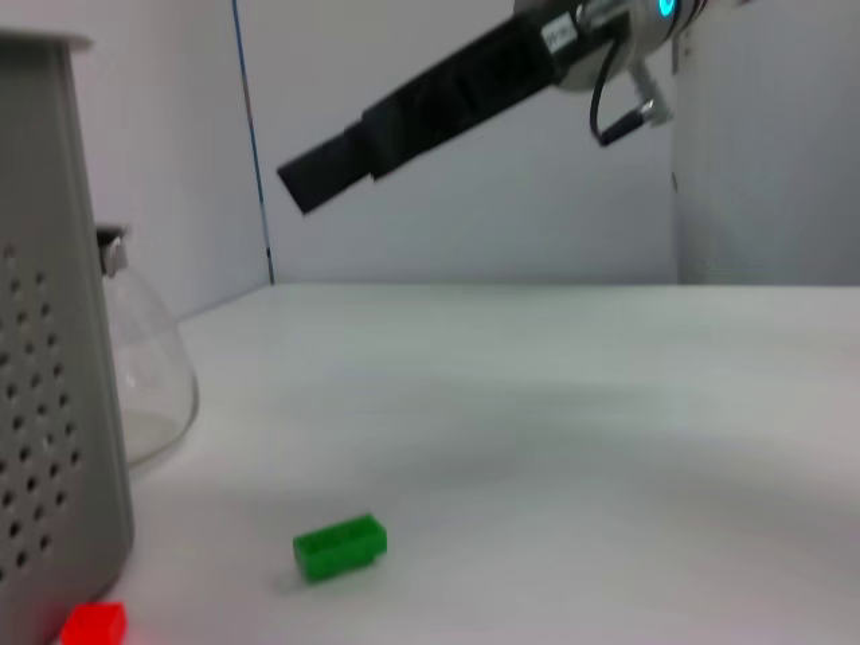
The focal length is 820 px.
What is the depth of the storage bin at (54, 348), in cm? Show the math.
Physical size ≈ 18.8 cm
Edges: (66, 36), (66, 617)
Size in the image = 617 - 36 = 581 px
Distance = focal length * physical size / size in the image = 820 * 18.8 / 581 = 26.5 cm
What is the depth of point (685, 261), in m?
0.729
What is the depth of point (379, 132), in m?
0.274
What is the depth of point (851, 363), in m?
0.469
